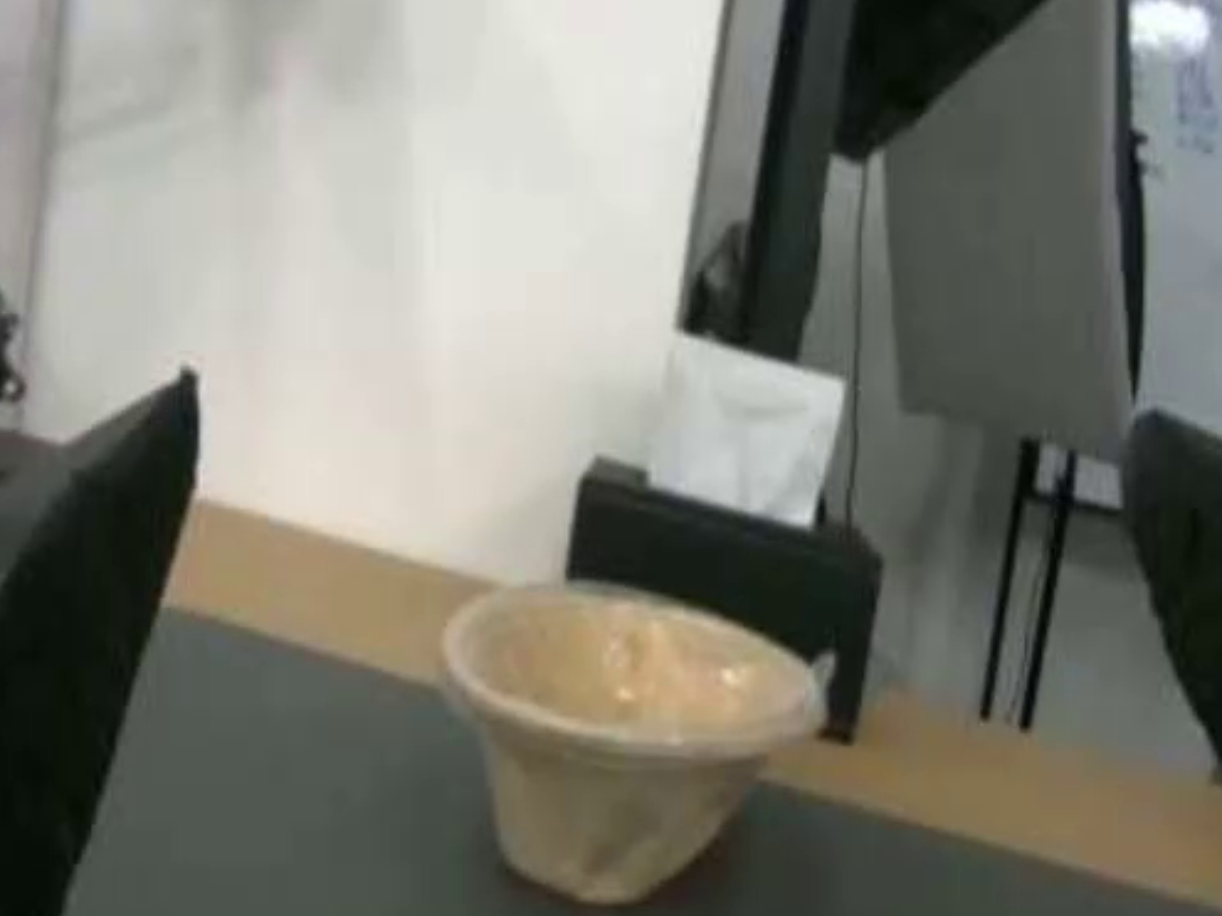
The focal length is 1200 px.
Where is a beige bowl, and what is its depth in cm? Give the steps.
Location: (643, 774)
Edge pixels: (483, 597), (721, 826)
Size in the image = √((721 - 483)² + (826 - 597)²) = 330 px
Physical size ≈ 13.1 cm
Distance = focal length × physical size / size in the image = 1200 × 13.1 / 330 = 47.6 cm
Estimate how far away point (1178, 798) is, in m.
0.825
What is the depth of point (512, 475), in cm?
94.6
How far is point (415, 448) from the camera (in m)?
0.953
